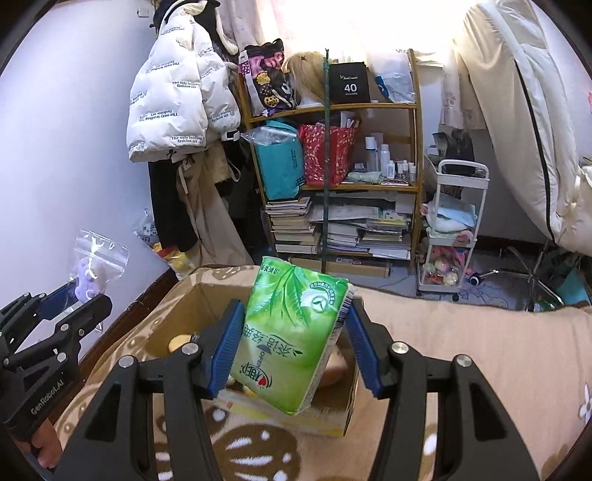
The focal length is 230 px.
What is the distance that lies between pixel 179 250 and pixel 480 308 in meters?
1.139

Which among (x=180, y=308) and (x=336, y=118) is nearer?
(x=180, y=308)

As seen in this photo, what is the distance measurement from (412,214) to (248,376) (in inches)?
38.53

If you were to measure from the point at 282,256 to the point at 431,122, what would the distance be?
3.286 ft

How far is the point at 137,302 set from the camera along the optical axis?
3.324ft

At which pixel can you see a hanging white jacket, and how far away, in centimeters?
(174, 100), 55.1 centimeters

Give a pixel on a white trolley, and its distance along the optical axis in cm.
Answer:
[455,229], 66.0 cm

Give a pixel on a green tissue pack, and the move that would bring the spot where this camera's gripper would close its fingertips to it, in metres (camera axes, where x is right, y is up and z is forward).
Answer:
(292, 333), offset (-0.002, -0.004, -0.029)

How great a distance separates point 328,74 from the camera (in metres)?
0.648

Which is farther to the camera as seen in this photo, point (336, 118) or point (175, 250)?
point (175, 250)

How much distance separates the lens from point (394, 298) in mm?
388

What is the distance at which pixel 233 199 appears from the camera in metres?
1.096

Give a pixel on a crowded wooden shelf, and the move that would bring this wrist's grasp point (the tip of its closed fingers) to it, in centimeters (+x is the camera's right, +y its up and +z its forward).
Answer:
[370,187], offset (29.4, 26.4, 71.3)

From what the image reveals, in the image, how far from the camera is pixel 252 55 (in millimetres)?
621

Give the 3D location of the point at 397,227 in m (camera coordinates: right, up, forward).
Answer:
(0.441, 0.077, 0.908)

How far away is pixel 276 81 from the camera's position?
73.3 cm

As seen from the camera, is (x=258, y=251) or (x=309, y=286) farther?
(x=258, y=251)

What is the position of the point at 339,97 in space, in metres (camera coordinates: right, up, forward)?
(0.164, 0.541, 0.693)

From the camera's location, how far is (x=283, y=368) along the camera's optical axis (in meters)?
0.096

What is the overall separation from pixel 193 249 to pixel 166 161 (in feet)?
1.462

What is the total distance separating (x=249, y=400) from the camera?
165 mm
